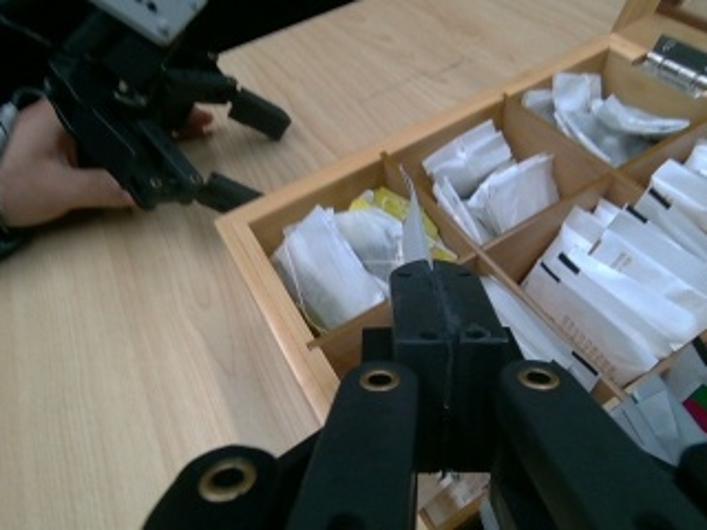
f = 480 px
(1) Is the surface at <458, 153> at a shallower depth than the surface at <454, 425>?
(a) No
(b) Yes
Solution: (a) No
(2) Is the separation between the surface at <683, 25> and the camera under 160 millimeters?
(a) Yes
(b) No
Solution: (b) No
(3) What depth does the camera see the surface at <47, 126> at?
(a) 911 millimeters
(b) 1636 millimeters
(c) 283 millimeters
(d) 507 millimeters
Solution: (c) 283 millimeters
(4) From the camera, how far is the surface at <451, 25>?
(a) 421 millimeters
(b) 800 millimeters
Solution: (a) 421 millimeters
